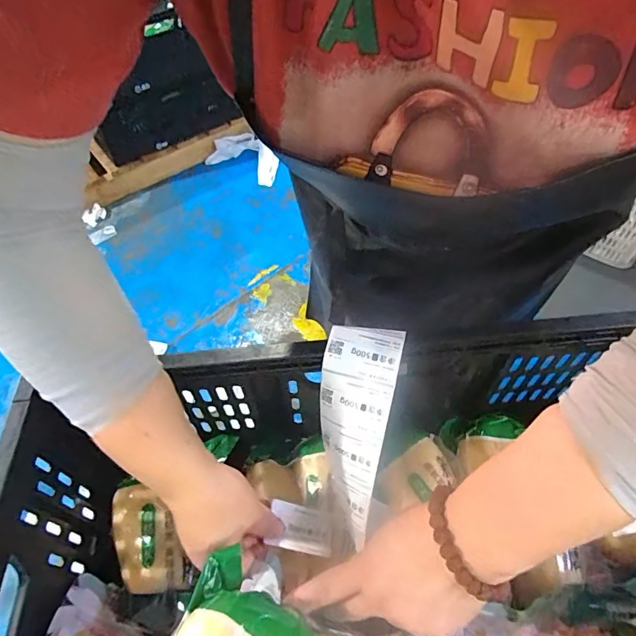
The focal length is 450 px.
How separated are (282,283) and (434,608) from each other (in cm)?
130.9

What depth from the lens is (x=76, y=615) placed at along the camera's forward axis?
356mm

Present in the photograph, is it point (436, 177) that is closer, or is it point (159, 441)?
point (436, 177)

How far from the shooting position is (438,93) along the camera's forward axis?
22.4 centimetres

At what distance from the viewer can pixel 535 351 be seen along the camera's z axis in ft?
1.35

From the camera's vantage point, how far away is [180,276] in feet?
5.05

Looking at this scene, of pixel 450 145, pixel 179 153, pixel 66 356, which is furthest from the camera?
pixel 179 153

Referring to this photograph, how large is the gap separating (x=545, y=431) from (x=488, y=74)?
0.22 meters

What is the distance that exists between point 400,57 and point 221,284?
4.576ft

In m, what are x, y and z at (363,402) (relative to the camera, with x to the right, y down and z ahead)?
(0.037, 0.068, 0.365)

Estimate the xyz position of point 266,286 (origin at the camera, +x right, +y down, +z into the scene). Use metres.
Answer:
(-0.173, -0.105, 1.540)

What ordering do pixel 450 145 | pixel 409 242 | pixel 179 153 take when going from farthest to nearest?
pixel 179 153, pixel 409 242, pixel 450 145

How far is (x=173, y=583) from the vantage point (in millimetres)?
408

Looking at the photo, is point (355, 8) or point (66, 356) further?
point (66, 356)

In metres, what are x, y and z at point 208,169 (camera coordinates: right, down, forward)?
(-0.465, -0.630, 1.933)

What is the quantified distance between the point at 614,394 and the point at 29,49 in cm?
35.9

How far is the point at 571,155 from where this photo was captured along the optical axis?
21.4 cm

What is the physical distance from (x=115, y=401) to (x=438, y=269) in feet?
1.59

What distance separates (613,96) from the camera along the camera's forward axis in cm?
19.5

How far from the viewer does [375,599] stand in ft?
1.04

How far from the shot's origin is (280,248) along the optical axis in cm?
165.7

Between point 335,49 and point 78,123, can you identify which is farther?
point 78,123
